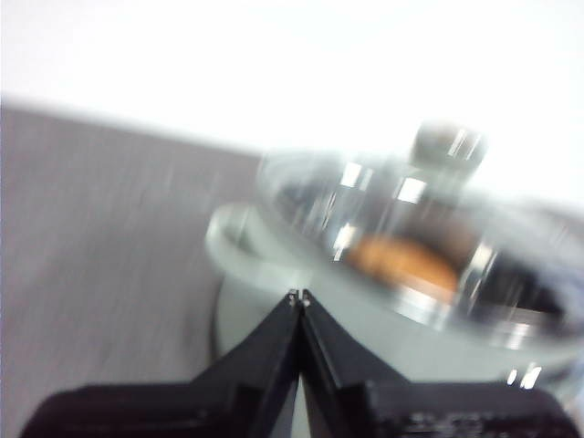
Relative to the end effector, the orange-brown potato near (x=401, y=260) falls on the right.
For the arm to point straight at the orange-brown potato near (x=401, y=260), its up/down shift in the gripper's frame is 3.1 inches down.
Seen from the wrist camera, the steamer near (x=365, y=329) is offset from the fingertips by 1.3 inches to the right.
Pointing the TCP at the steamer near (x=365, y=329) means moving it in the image down.
